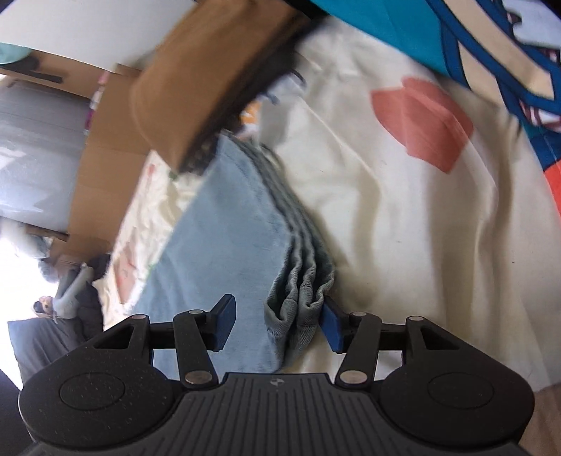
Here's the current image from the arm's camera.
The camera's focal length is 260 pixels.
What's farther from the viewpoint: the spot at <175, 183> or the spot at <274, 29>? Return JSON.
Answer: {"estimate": "spot at <175, 183>"}
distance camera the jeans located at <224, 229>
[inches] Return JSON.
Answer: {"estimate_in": 9.7}
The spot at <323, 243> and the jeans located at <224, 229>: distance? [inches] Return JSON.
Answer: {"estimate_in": 4.6}
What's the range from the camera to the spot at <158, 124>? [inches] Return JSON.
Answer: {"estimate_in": 12.8}
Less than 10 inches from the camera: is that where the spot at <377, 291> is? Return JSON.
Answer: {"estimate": true}
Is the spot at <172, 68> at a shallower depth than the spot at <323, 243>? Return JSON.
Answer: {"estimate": false}
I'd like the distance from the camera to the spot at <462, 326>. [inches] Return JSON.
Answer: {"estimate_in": 3.6}
